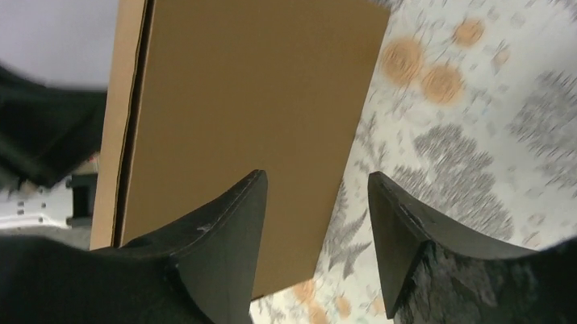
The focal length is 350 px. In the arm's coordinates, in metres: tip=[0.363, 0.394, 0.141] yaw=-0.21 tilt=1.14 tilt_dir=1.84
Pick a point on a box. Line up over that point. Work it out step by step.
Box: at (248, 43)
Where the gripper would land: (456, 168)
Offset right in the image ≈ -0.067 m
Offset up in the image ≈ 0.076 m
Image right, in the arm's axes = (cos(yaw), sin(yaw)) = (cos(-0.21), sin(-0.21)) = (0.978, -0.208)
Image up, in the arm's axes = (-sin(yaw), cos(yaw)) = (0.208, 0.978)
Move = offset right * image right + offset up * image up = -0.067 * (0.978, -0.208) + 0.076 * (0.208, 0.978) = (-0.050, 0.088) m
Target = tip + move = (0.363, 0.394) + (-0.050, 0.088) = (0.313, 0.482) m
Distance to move = sqrt((-0.050)^2 + 0.088^2) = 0.101 m
Already lined up (within 0.02 m)? 0.101 >= 0.02, so no
